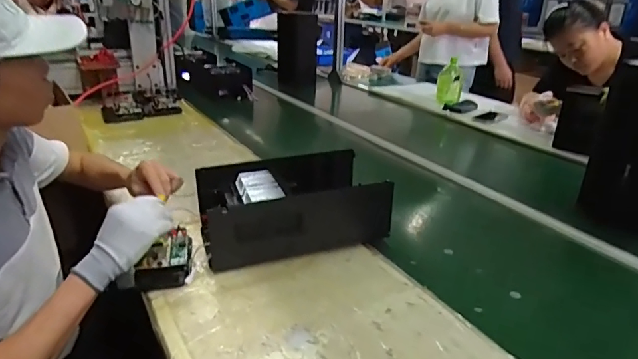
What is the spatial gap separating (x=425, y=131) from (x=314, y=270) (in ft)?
6.721

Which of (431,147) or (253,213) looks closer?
(253,213)

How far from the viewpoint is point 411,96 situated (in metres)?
2.141

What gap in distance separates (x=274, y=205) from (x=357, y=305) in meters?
0.231

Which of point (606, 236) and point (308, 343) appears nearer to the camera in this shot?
point (308, 343)

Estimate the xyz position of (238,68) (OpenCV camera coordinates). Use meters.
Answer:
(-0.390, -0.537, 2.217)

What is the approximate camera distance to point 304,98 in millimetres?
2505

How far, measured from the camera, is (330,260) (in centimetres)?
87.5

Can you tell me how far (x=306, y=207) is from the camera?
2.842 feet

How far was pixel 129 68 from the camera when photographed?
1961 millimetres

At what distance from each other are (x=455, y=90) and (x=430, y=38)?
50.5 cm

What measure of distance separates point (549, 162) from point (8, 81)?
4.620 feet

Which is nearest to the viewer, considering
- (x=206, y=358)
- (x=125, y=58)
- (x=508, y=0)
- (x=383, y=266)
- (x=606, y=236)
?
(x=206, y=358)

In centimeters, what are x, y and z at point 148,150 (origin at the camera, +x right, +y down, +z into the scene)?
(-54.1, -9.2, 145.9)

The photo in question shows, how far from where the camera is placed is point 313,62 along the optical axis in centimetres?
242.1

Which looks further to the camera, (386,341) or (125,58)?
(125,58)

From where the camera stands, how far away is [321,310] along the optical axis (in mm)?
745

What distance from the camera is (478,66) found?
2.471 m

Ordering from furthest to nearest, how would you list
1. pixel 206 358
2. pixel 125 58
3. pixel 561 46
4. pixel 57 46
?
pixel 125 58
pixel 561 46
pixel 57 46
pixel 206 358

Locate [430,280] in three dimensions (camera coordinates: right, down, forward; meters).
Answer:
(0.204, 0.183, 0.837)

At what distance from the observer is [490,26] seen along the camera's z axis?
92.28 inches

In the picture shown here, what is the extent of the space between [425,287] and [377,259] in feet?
0.359

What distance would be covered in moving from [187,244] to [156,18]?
144.7cm
